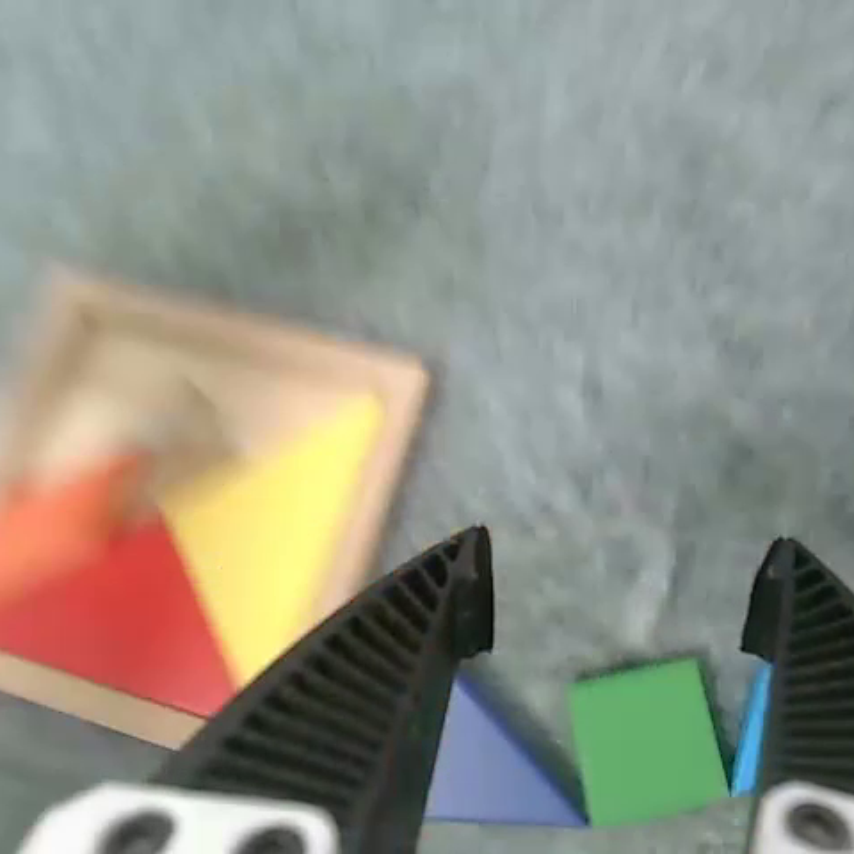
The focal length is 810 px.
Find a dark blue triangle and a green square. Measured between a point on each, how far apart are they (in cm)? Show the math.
Dark blue triangle: at (484, 771), depth ≈ 22.4 cm
Green square: at (643, 737), depth ≈ 22.0 cm
Difference across the image ≈ 4.5 cm
Depth difference = 22.4 - 22.0 = 0.4 cm
Straight-line distance = sqrt(difference across the image^2 + depth difference^2) = sqrt(4.5^2 + 0.4^2) = 4.5 cm
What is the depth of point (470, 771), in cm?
22.4
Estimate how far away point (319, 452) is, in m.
0.246
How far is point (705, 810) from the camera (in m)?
0.223
